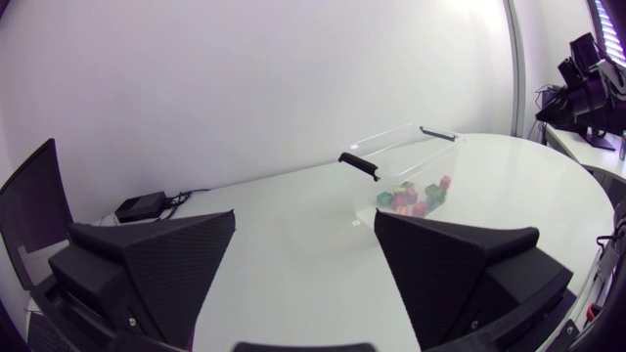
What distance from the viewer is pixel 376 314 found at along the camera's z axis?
28.4cm

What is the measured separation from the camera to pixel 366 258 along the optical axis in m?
0.405

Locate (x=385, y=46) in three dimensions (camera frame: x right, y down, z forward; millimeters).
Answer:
(312, -430, 724)

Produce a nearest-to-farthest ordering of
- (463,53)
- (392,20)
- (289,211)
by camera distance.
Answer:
1. (289,211)
2. (392,20)
3. (463,53)

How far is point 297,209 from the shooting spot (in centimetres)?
61.5

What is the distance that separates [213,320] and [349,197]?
0.477m

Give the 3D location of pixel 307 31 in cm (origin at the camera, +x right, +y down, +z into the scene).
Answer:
(1.3, -43.9, 67.3)

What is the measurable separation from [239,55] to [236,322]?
0.750 meters

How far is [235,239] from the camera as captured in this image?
536 millimetres

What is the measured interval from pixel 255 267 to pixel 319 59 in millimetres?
668

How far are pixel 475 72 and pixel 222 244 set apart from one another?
1.251 metres

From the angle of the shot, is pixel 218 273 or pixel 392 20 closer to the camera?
pixel 218 273

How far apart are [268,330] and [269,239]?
9.74 inches

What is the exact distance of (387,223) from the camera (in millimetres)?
90

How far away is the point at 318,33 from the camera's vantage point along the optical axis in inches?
26.79

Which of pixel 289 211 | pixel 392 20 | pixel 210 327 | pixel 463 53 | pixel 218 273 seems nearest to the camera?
pixel 210 327

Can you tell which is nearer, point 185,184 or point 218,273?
point 218,273

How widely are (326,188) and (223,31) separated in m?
0.633

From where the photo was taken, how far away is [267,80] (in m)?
0.721

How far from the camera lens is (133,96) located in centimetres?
65.0

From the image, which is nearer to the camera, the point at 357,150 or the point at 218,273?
the point at 218,273

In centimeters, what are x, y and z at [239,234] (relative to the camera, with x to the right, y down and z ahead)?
(-17.3, 20.0, 55.2)

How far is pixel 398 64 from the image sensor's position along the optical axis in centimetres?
75.6
